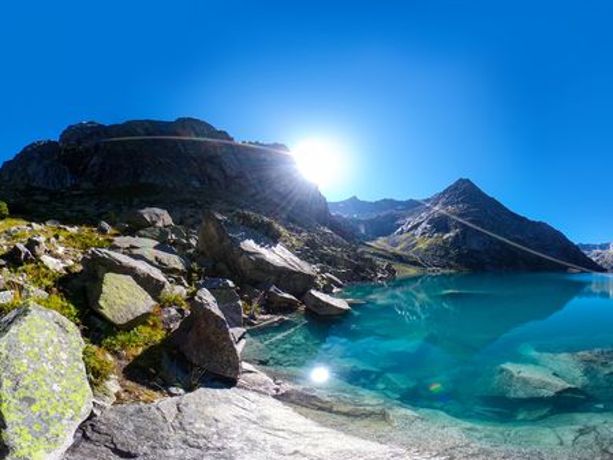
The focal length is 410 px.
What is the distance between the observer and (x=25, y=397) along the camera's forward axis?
10.6 meters

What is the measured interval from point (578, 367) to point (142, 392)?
71.6ft

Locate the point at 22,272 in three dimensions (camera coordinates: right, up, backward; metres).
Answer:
(-12.09, -1.89, -20.65)

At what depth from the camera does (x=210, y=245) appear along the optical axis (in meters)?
41.0

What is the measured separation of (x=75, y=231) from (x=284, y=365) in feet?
80.9

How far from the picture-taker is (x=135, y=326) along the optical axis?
1849cm

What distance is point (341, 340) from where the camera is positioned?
29903mm

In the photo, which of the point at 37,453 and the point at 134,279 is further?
the point at 134,279

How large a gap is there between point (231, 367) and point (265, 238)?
2742 cm

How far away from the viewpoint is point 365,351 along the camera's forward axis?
27.1m

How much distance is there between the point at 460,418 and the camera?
15.4m

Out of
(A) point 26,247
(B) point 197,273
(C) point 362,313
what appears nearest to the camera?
(A) point 26,247

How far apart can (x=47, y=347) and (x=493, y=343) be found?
2810 centimetres

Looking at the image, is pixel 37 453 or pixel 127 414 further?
pixel 127 414

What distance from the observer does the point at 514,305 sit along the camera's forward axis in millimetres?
55758

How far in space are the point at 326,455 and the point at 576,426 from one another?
9.61 m

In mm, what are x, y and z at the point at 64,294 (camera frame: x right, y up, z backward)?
(-10093, -2806, -19956)

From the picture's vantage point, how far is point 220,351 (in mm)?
17298

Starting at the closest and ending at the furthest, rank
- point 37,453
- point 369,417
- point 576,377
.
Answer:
point 37,453, point 369,417, point 576,377

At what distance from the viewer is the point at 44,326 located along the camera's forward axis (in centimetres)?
1227

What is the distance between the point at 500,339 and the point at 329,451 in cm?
2484

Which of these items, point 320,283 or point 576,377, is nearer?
point 576,377

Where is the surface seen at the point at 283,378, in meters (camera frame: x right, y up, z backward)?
(-0.88, -7.07, -19.83)
